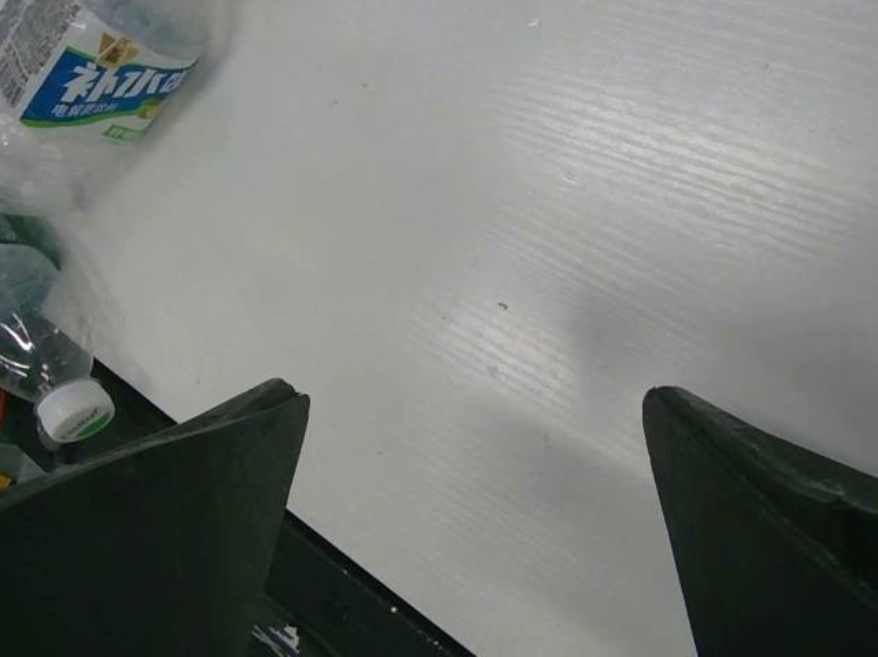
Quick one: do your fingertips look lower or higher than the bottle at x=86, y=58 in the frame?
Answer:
Lower.
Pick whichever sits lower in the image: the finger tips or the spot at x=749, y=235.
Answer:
The finger tips.
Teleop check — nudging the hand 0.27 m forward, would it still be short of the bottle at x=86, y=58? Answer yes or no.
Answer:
No.
